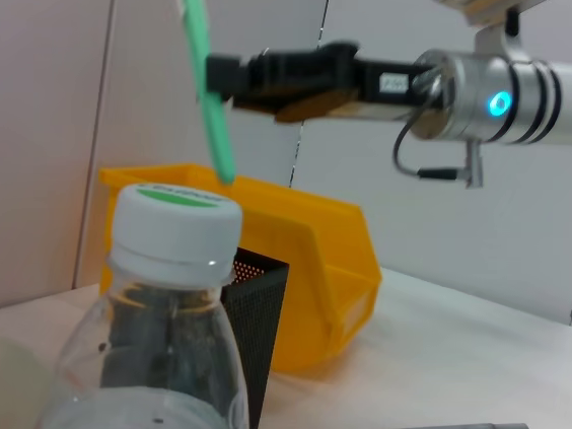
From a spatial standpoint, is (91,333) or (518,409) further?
(518,409)

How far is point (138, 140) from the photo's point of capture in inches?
23.05

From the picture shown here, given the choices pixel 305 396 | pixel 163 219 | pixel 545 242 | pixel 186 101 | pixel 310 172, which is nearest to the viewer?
pixel 163 219

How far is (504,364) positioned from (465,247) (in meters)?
0.255

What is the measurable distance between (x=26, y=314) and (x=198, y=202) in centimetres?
38.8

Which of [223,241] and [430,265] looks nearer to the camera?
[223,241]

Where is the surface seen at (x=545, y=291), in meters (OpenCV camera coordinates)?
(0.324, 0.096, 0.779)

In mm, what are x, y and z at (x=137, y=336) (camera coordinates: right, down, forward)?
(-36, 29, 150)

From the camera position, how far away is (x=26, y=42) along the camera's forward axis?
451mm

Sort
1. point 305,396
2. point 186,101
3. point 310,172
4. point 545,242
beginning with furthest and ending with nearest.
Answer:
point 310,172
point 545,242
point 186,101
point 305,396

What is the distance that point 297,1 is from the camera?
793 mm

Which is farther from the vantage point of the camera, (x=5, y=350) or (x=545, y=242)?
(x=545, y=242)

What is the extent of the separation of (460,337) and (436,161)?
10.71 inches

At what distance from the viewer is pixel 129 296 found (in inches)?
5.94

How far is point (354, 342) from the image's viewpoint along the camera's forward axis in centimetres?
56.1

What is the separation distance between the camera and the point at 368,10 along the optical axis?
0.841m

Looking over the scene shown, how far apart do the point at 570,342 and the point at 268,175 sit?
0.420 metres

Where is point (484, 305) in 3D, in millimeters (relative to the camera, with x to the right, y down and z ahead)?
(241, 111, 758)

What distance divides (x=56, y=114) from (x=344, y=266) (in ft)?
0.900

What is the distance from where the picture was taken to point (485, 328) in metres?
0.675

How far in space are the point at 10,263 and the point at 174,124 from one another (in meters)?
0.217

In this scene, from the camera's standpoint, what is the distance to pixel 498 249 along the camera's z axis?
2.614ft

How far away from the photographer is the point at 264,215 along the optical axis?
440 millimetres
